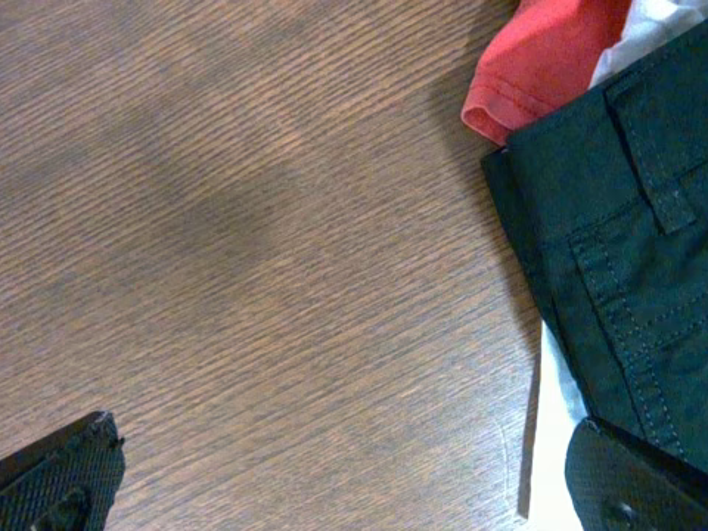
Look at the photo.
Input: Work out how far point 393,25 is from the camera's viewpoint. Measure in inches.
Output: 7.6in
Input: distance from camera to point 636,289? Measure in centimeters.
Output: 16.5cm
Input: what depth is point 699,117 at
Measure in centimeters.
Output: 15.8cm
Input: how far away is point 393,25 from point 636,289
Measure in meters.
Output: 0.136m
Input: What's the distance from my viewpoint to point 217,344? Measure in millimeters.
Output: 191mm
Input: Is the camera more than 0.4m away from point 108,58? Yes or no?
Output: no
